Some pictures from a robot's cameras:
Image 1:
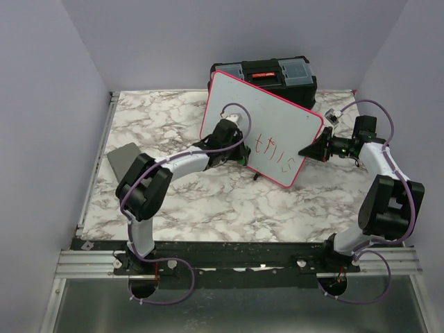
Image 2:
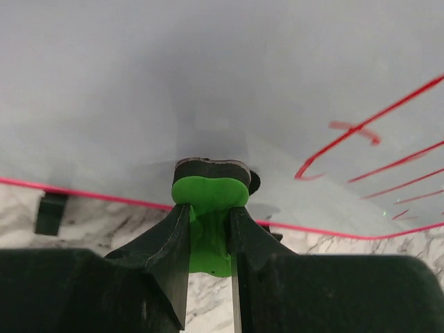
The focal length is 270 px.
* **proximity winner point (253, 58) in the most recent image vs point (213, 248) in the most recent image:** point (253, 58) in the most recent image
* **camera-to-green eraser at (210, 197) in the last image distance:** 0.131 metres
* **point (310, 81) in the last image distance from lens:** 0.094 metres
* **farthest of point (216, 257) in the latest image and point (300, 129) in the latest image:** point (216, 257) in the latest image
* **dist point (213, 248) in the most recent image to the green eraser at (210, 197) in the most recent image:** 0.032 metres
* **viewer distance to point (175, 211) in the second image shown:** 0.124 metres
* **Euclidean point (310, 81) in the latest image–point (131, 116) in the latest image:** 0.069 metres
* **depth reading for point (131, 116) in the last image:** 0.108 metres
